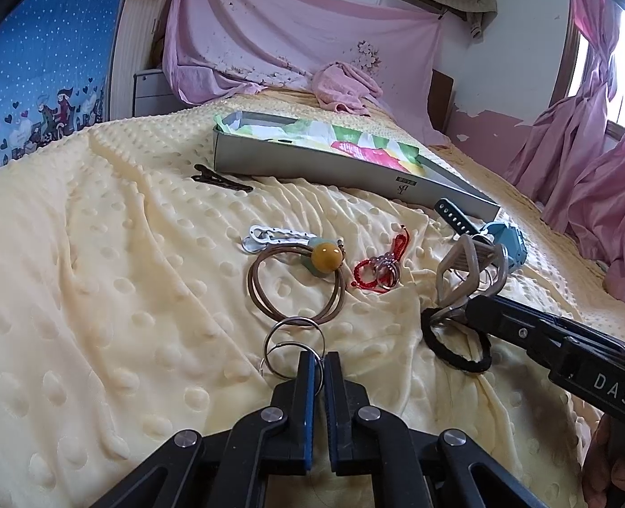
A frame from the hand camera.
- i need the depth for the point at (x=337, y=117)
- approx. 87.5 cm
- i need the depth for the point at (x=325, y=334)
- approx. 13.0 cm
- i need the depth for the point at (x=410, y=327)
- approx. 13.5 cm
